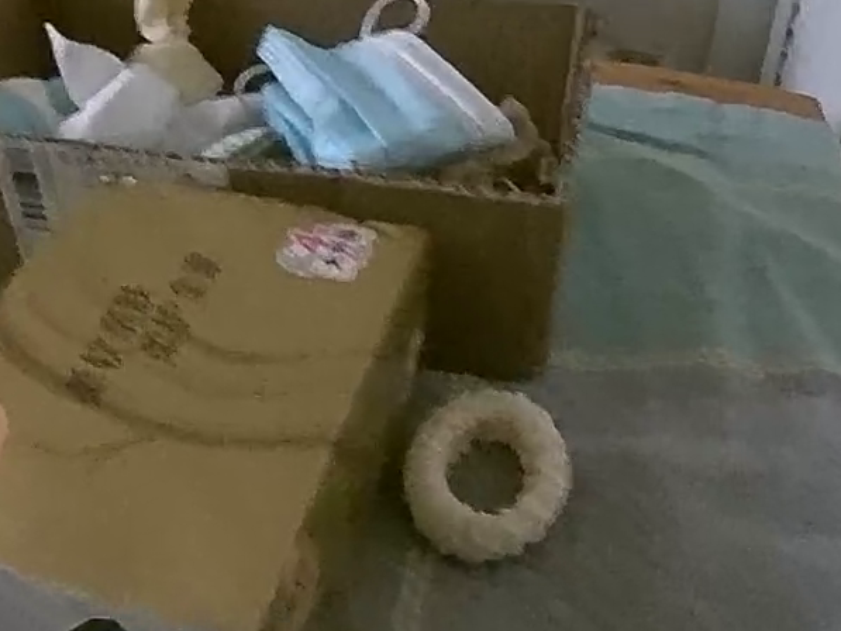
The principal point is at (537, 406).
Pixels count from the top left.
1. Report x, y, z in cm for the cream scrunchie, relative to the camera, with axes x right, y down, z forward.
(-0.1, 0.5, 27.1)
